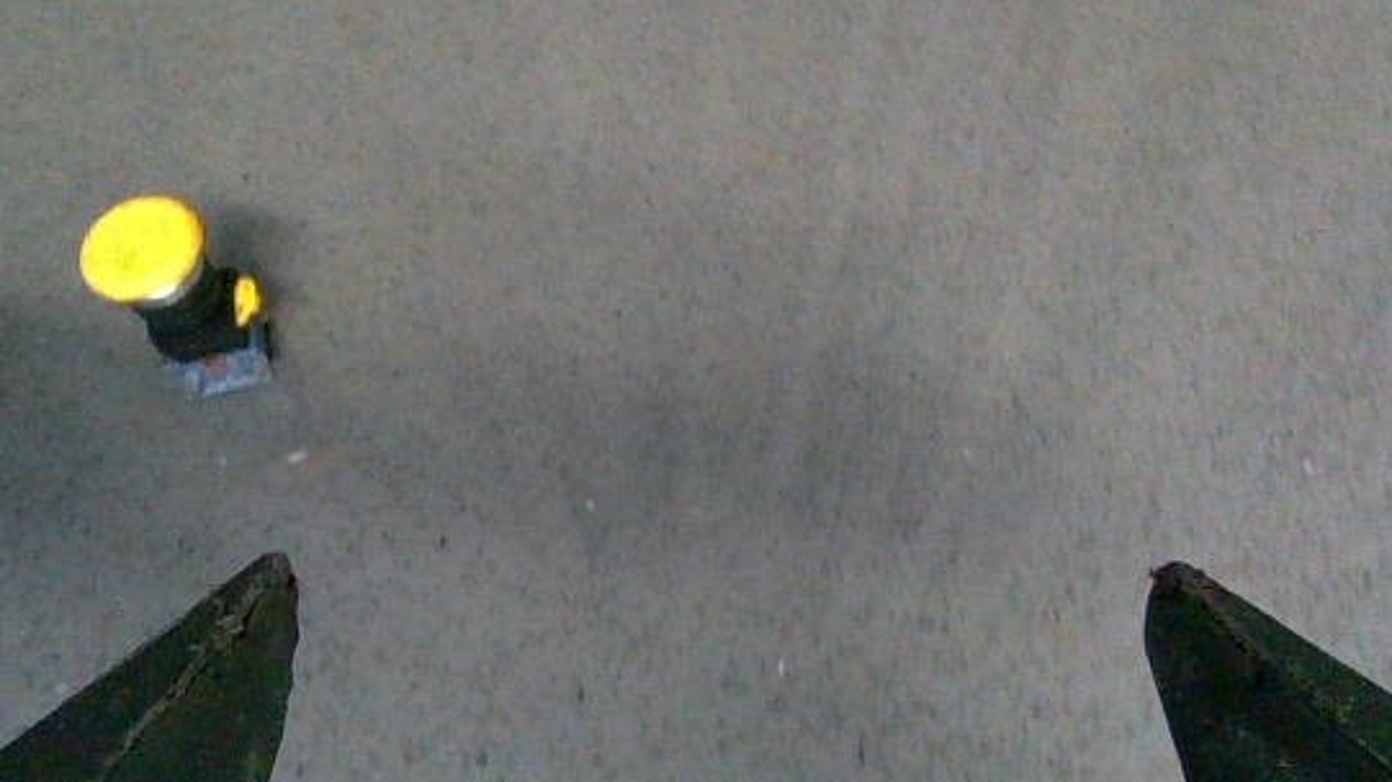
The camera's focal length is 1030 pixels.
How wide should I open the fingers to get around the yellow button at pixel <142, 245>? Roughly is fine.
~0.04 m
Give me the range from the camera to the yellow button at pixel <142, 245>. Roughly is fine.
~0.31 m
